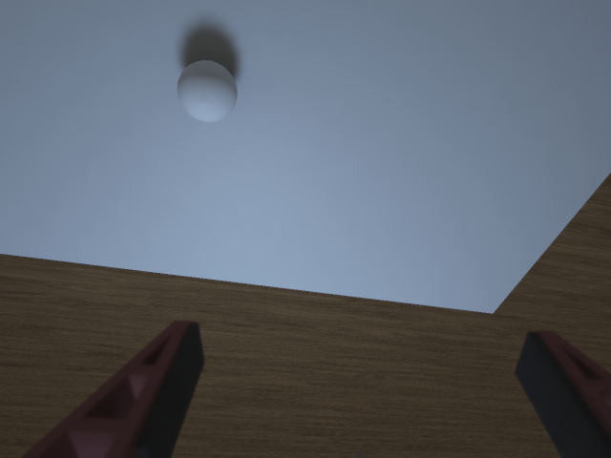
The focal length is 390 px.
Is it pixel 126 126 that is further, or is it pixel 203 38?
pixel 126 126

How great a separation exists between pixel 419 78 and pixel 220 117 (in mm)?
162

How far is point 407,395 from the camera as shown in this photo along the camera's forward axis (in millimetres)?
2554

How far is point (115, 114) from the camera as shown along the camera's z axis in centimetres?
31.3

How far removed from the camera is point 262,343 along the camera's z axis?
2087mm

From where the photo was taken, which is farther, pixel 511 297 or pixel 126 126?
pixel 511 297

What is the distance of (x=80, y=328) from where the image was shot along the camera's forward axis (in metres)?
1.901

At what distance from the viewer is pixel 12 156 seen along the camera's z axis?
32.8cm

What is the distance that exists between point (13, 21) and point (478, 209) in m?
0.421

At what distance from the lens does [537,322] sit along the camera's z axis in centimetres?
215.4

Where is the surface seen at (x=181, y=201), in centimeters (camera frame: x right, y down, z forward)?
(-11.7, -2.6, 36.9)

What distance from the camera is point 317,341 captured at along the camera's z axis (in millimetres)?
2108

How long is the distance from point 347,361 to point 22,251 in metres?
2.070

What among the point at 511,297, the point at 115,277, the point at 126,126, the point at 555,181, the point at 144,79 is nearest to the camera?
the point at 144,79

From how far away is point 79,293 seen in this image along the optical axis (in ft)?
5.745

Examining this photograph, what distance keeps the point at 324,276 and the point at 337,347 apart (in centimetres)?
182.6

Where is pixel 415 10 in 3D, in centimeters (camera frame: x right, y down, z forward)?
(8.0, -15.8, 28.2)

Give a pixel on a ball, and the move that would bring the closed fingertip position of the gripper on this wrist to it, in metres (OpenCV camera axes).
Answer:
(207, 91), offset (-0.080, -0.124, 0.169)
